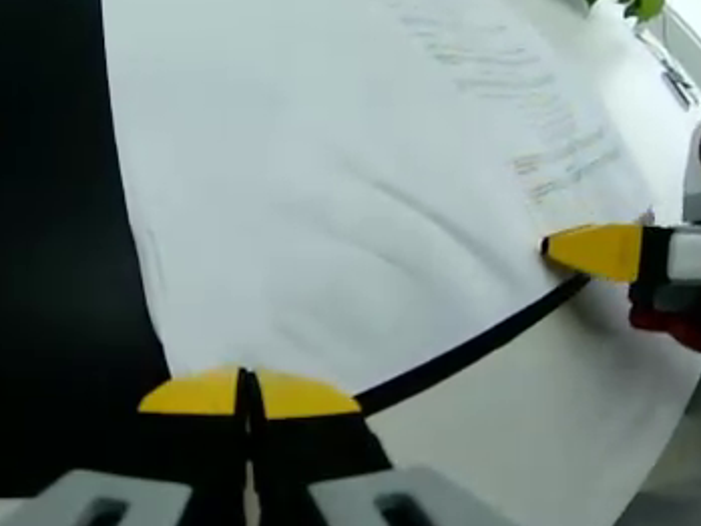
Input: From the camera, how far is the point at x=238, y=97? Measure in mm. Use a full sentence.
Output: In camera coordinates, the point at x=238, y=97 has a depth of 178 millimeters.
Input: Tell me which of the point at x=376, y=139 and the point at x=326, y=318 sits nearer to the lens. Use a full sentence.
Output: Weighing the point at x=376, y=139 against the point at x=326, y=318 for camera distance, the nearer is the point at x=326, y=318.
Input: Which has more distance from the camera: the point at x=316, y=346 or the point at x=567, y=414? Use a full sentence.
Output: Of the point at x=567, y=414 and the point at x=316, y=346, the one sitting further away is the point at x=567, y=414.
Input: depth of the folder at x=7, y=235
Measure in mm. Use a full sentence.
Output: The photo places the folder at x=7, y=235 at a depth of 112 millimeters.
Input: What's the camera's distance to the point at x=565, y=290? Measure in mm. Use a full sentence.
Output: From the look of it, the point at x=565, y=290 is 210 millimeters from the camera.
